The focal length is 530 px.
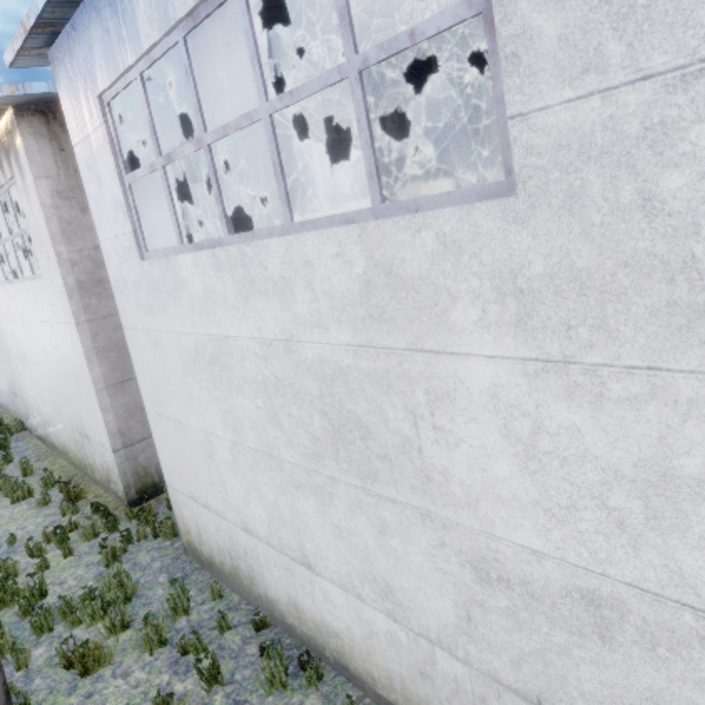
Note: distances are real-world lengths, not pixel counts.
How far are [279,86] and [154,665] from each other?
9.16 metres

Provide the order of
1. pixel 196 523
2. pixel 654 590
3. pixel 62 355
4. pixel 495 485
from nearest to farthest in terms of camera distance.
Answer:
1. pixel 654 590
2. pixel 495 485
3. pixel 196 523
4. pixel 62 355

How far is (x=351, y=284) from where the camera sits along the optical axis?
4.12 m

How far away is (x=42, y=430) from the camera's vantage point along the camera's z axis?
638 inches

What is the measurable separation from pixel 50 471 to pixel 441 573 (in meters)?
12.0

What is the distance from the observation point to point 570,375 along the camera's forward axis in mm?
3002

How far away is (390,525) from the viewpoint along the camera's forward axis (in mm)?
4724

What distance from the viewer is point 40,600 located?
29.0 ft

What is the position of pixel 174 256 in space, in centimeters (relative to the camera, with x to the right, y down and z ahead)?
(-209, -115, 627)

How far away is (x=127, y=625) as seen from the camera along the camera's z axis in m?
7.75

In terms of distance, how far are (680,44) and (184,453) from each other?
7.47 metres

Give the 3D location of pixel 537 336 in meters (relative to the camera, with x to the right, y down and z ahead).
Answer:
(1.07, -0.10, 3.08)

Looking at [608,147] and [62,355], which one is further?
[62,355]

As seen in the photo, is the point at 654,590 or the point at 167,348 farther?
the point at 167,348

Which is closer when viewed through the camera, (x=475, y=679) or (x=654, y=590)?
(x=654, y=590)

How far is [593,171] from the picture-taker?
100 inches

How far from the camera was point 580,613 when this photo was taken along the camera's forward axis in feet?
11.5

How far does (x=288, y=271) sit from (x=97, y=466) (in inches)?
382

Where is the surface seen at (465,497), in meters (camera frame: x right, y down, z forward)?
(0.82, 1.03, 3.93)

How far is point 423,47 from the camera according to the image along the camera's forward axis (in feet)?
39.6

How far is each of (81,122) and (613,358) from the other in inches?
293

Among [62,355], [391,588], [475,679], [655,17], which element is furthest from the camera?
[62,355]

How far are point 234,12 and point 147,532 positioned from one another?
887 centimetres
